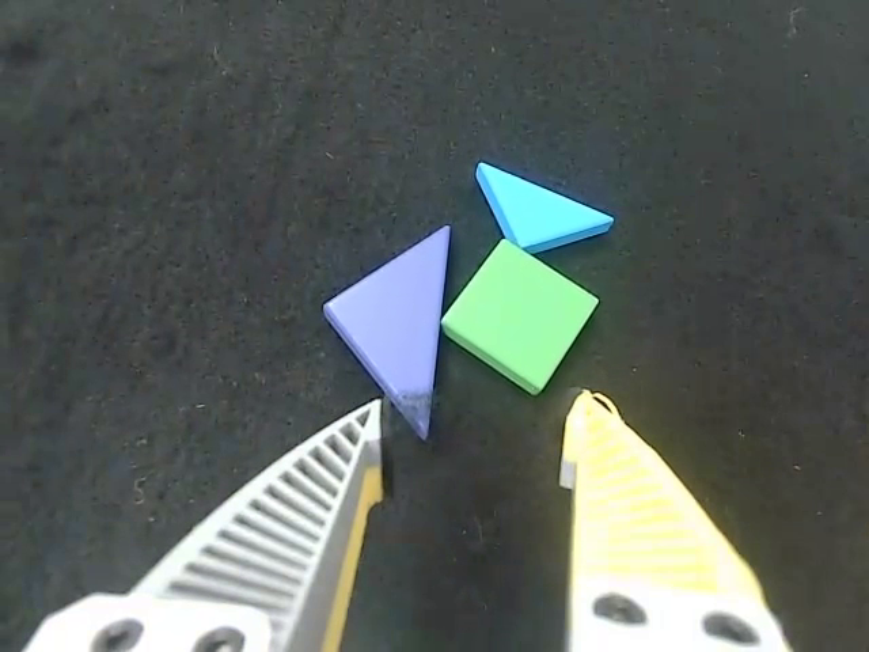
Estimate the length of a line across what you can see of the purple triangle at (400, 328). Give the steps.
Real size: about 3.2 cm
Edge pixels: (329, 321), (439, 333)
Size in pixels = sqrt((439 - 329)^2 + (333 - 321)^2) = 111 px
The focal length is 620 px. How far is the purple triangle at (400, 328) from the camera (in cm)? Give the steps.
Distance = focal length * real size / size in pixels = 620 * 3.2 / 111 = 17.9 cm
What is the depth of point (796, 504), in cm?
17.5
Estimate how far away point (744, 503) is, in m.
0.174
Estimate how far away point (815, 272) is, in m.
0.203
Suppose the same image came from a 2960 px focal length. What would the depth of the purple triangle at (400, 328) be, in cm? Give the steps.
Distance = focal length * real size / size in pixels = 2960 * 3.2 / 111 = 85.3 cm
